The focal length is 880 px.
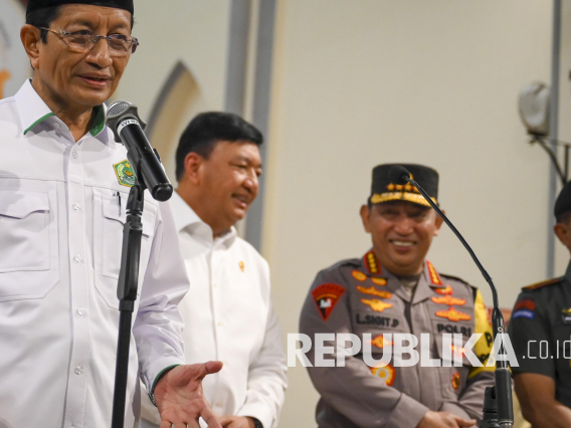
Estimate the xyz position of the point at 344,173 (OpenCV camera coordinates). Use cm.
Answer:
(35, -24, 523)

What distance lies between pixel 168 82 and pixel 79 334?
448 cm

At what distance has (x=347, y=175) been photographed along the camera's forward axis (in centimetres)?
522

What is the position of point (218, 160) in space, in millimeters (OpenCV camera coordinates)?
(-227, -182, 2962)

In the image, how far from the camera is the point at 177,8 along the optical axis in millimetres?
5980

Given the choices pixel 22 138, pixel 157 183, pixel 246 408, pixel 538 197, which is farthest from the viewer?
pixel 538 197

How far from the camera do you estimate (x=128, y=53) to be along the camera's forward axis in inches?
75.4

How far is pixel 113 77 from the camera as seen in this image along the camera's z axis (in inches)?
74.7

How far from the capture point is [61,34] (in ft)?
6.05

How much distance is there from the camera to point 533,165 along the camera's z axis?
4632mm

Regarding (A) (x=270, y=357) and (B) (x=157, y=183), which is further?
(A) (x=270, y=357)

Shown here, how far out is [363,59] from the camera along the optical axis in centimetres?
527

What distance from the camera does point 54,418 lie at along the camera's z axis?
1687 mm

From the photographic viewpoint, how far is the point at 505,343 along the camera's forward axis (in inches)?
81.9

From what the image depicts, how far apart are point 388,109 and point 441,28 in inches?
21.6

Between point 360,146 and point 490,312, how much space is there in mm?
1955

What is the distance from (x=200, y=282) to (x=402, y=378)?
72 cm

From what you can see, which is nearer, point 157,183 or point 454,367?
point 157,183

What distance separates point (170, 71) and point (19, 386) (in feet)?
14.8

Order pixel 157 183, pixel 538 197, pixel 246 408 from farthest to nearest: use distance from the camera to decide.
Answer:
pixel 538 197
pixel 246 408
pixel 157 183

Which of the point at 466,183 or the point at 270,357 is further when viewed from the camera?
the point at 466,183

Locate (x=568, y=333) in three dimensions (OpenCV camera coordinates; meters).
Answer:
(0.93, 0.39, 2.90)

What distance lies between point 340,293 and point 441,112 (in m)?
2.30
